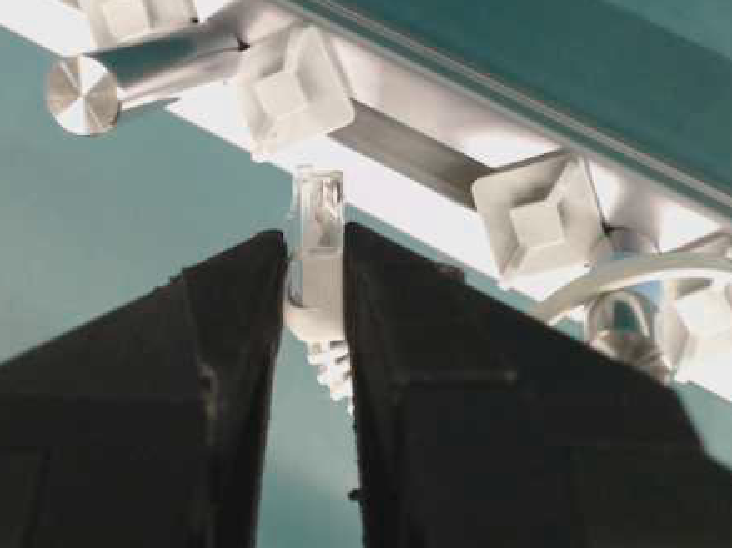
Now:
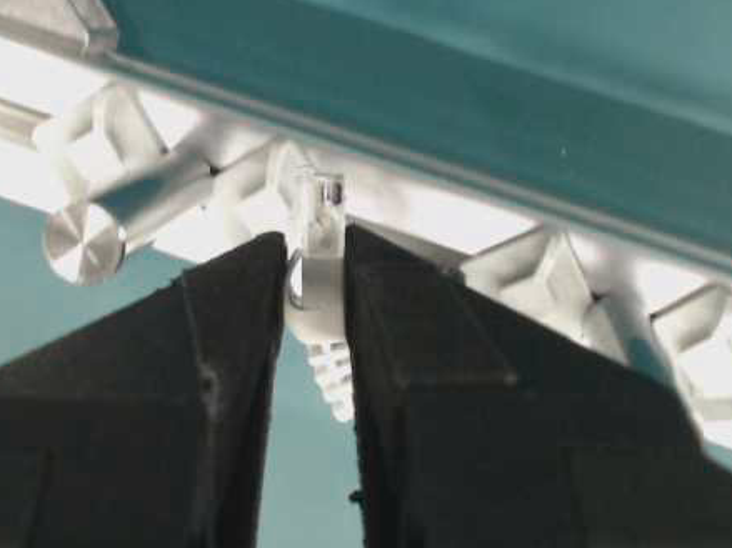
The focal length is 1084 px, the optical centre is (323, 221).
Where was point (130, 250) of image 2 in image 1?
moved
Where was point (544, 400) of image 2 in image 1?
on the gripper
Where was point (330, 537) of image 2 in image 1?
[24, 256]
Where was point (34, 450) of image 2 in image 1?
on the gripper
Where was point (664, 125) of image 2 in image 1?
out of view
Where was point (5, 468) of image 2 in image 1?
on the gripper
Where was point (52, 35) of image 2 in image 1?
out of view
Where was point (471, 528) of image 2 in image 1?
on the gripper
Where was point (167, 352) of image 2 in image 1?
on the gripper
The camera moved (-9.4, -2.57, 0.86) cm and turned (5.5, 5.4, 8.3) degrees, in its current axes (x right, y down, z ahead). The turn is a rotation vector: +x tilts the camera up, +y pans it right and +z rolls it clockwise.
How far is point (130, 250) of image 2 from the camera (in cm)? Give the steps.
Same point in image 1: it moved, so can't triangulate
Estimated depth ≈ 15.6 cm
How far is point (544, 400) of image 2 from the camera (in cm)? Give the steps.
Same point in image 1: it moves with the camera, so can't triangulate
Estimated depth ≈ 8.7 cm
